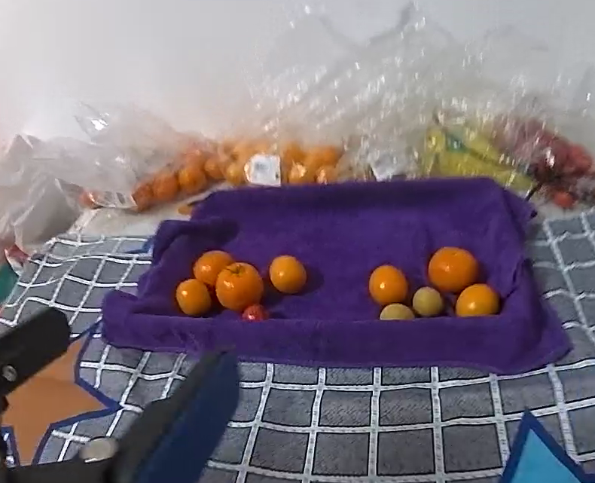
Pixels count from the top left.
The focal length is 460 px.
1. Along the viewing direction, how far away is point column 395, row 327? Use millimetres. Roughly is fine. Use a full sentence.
The range from the camera to point column 395, row 327 is 322 mm.
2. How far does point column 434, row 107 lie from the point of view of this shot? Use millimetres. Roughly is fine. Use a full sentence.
By my estimate, point column 434, row 107 is 503 mm from the camera.
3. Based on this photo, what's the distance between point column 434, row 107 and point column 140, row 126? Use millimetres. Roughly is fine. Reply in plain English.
Straight-line distance, point column 434, row 107 to point column 140, row 126: 358 mm.
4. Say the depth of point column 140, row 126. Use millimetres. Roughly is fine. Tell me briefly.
Point column 140, row 126 is at a depth of 544 mm.
